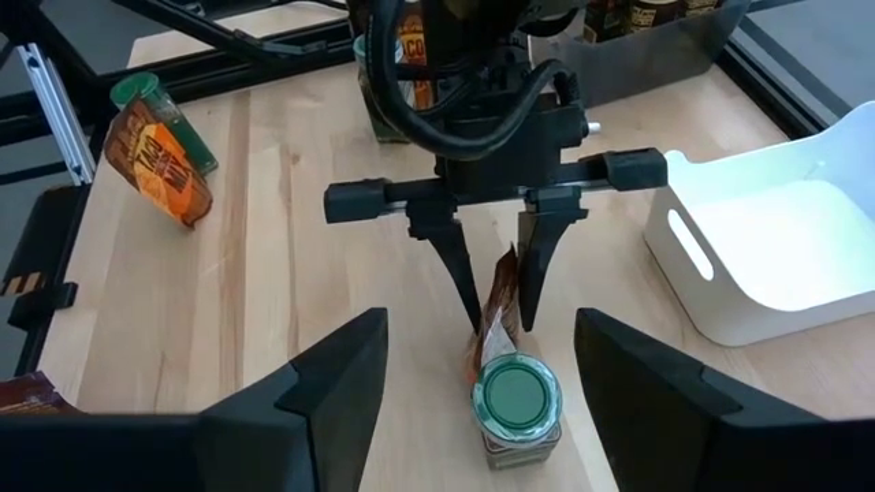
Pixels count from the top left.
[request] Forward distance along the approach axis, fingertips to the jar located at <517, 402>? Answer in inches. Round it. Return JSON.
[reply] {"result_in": 3}
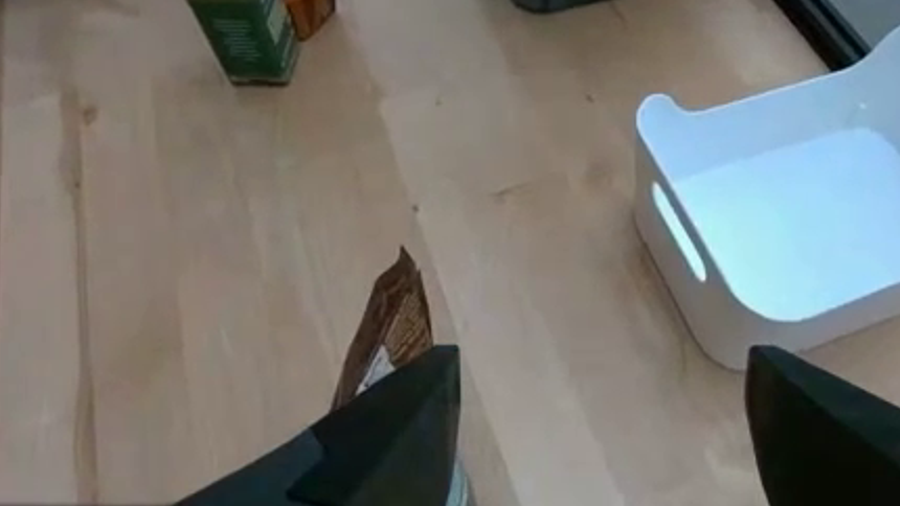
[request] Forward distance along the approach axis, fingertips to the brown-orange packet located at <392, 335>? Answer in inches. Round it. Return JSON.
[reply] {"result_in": 5}
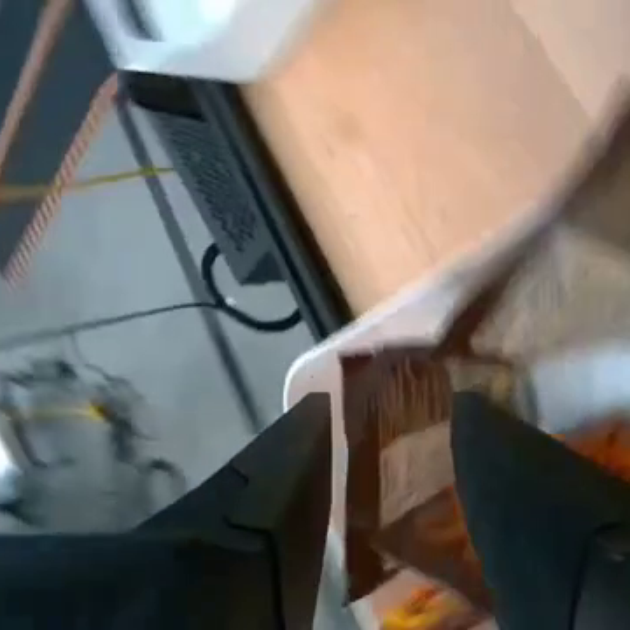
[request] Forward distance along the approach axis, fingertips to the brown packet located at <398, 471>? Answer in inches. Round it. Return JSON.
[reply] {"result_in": 3}
